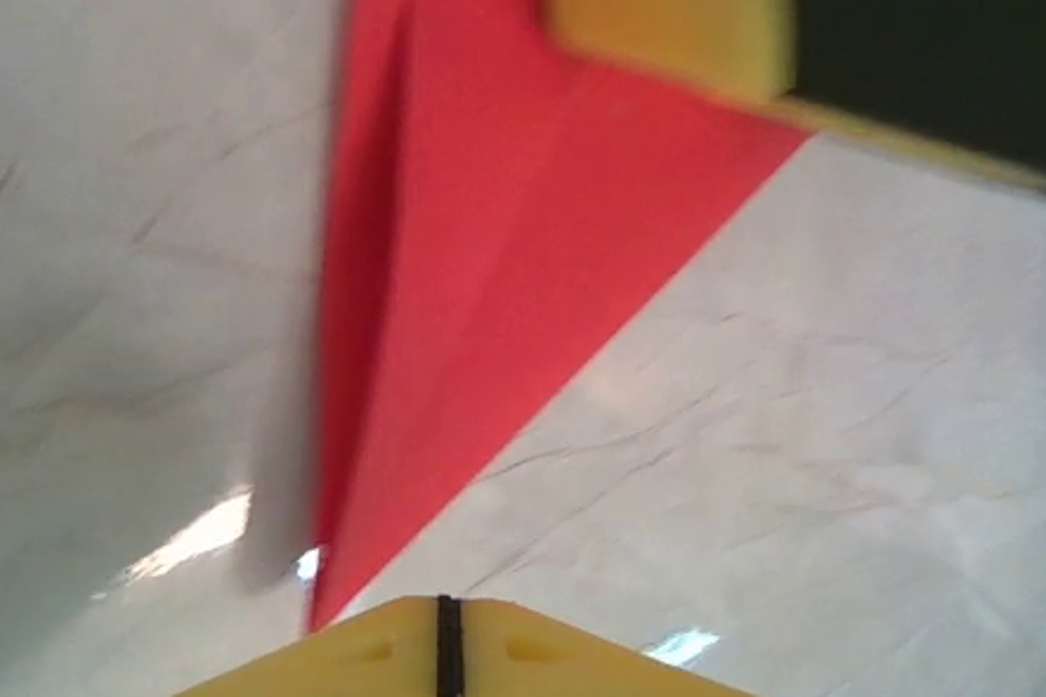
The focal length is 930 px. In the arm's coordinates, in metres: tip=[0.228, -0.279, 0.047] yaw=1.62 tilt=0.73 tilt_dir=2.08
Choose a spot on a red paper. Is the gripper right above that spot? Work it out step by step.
Red paper: at (527, 187)
Spot straight below the gripper: (297, 548)
Gap right in the image ≈ 0.036 m
Gap up in the image ≈ 0.043 m
Image right, in the arm's axes = (cos(yaw), sin(yaw)) = (cos(1.62), sin(1.62)) = (-0.049, 0.999)
Image up, in the arm's axes = (-sin(yaw), cos(yaw)) = (-0.999, -0.049)
Move = gap right × image right + gap up × image up = 0.036 × (-0.049, 0.999) + 0.043 × (-0.999, -0.049) = (-0.045, 0.034) m
Target = tip + move = (0.228, -0.279) + (-0.045, 0.034) = (0.183, -0.245) m
Length of the move = √((-0.045)² + 0.034²) = 0.056 m
Lined up (within 0.02 m)? 0.056 ≥ 0.02, so no
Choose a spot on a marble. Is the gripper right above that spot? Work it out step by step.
Marble: at (877, 476)
Spot straight below the gripper: (297, 548)
Gap right in the image ≈ 0.142 m
Gap up in the image ≈ -0.023 m (as if seen from straight overhead; perspective puts the point's pixel above the landing spot)
Image right, in the arm's axes = (cos(yaw), sin(yaw)) = (cos(1.62), sin(1.62)) = (-0.049, 0.999)
Image up, in the arm's axes = (-sin(yaw), cos(yaw)) = (-0.999, -0.049)
Move = gap right × image right + gap up × image up = 0.142 × (-0.049, 0.999) + (-0.023) × (-0.999, -0.049) = (0.016, 0.143) m
Target = tip + move = (0.228, -0.279) + (0.016, 0.143) = (0.244, -0.136) m
Length of the move = √(0.016² + 0.143²) = 0.144 m
Lined up (within 0.02 m)? 0.144 ≥ 0.02, so no
